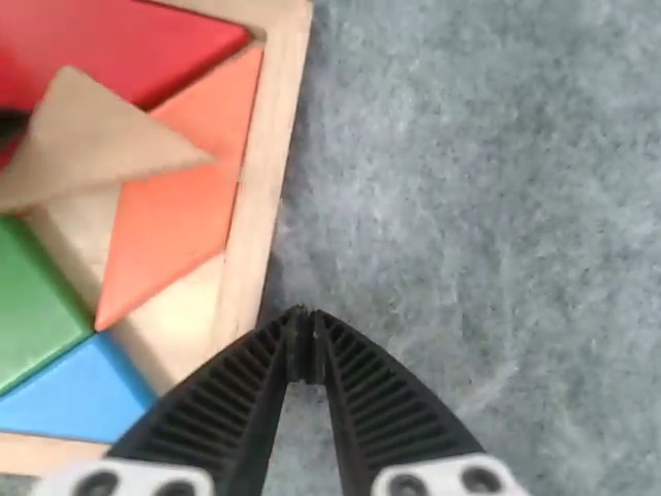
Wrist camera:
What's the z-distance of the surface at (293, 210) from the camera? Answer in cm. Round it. 12
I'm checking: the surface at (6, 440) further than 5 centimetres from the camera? Yes
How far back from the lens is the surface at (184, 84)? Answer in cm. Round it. 11
